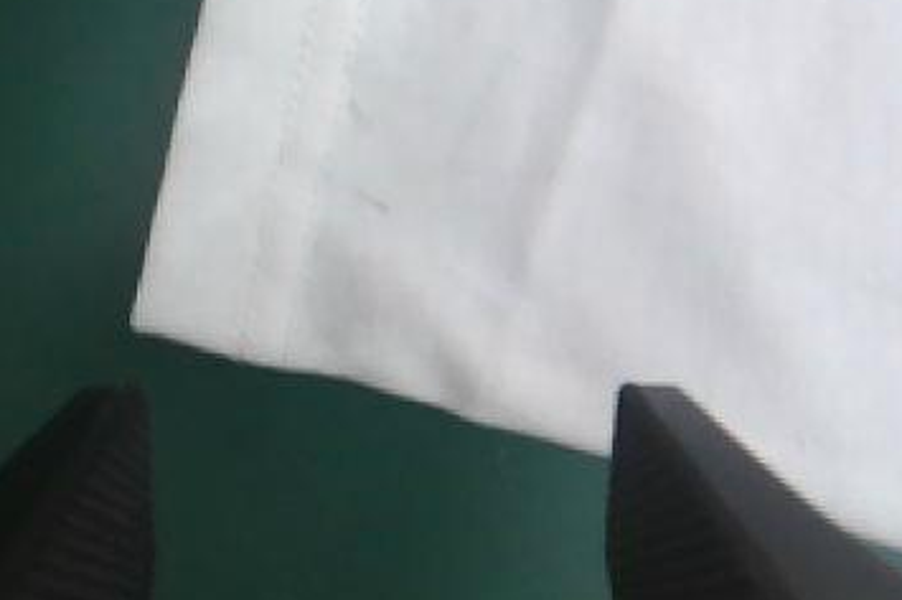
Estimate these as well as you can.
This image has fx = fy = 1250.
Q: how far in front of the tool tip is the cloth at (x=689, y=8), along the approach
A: ~5.9 centimetres
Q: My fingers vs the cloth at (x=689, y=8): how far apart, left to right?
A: Right by 4.3 centimetres
